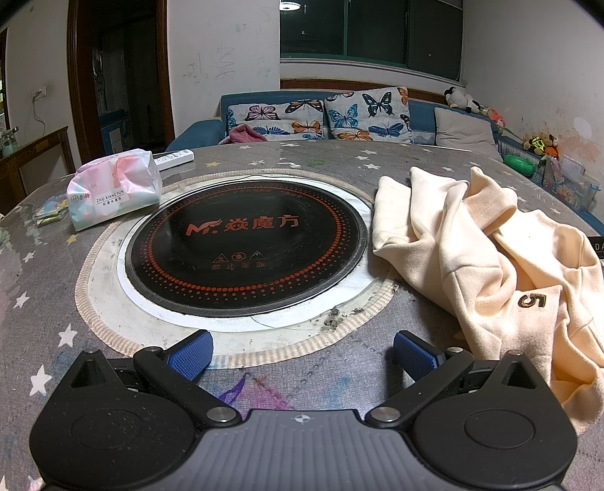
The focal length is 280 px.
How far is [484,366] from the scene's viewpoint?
8.5 centimetres

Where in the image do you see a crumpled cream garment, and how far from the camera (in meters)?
[487,264], 0.148 meters

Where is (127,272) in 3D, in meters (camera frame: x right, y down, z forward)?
(-0.153, 0.006, 0.210)

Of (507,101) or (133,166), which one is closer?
(133,166)

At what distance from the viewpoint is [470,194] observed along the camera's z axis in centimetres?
22.8

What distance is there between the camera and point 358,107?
1.61 metres

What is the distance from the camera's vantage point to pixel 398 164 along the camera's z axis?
427 millimetres

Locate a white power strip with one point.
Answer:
(176,157)

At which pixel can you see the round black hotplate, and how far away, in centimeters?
(245,246), 24.1 centimeters

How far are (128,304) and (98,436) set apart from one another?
0.537 ft

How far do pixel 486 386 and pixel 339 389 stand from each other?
8.3 cm

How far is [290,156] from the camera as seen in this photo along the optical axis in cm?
44.2

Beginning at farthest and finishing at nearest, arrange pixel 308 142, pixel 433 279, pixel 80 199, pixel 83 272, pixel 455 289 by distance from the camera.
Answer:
pixel 308 142 → pixel 80 199 → pixel 83 272 → pixel 433 279 → pixel 455 289

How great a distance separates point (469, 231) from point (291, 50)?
2680 mm

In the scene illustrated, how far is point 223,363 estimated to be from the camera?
0.477 ft

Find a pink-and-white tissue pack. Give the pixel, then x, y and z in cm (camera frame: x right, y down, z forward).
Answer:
(113, 189), at (-21.7, -8.8, 25.9)

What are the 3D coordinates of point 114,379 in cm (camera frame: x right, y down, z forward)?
(-5.6, 3.4, 6.5)

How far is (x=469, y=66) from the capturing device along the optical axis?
6.689 feet

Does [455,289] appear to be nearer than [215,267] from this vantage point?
Yes

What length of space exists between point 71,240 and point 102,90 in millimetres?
3568

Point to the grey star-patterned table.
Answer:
[45, 287]

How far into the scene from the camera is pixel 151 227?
0.27 m
